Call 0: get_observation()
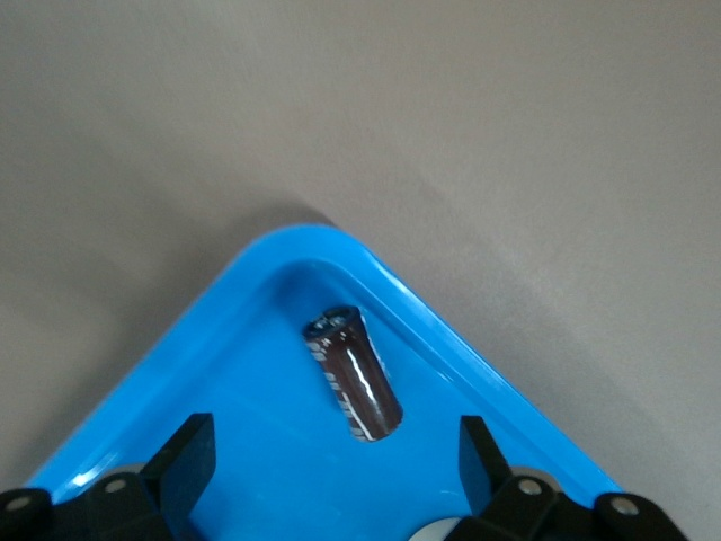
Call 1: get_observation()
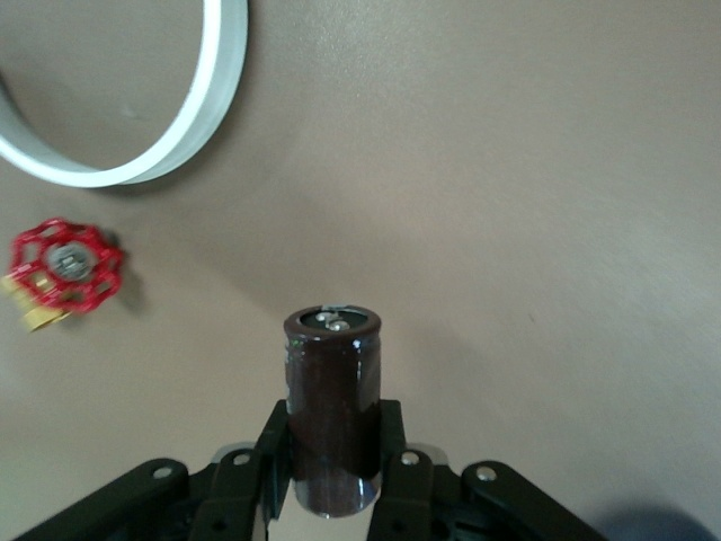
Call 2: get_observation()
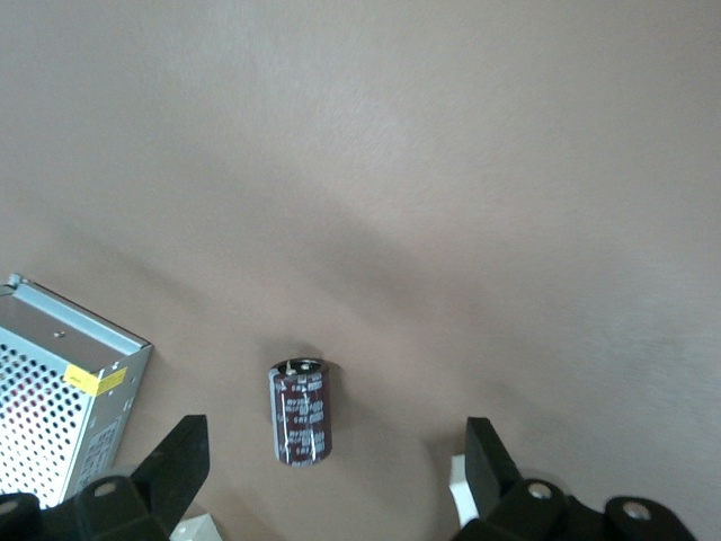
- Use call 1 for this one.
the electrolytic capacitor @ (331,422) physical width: 29 millimetres
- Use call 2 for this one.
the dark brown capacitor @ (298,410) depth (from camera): 214 millimetres
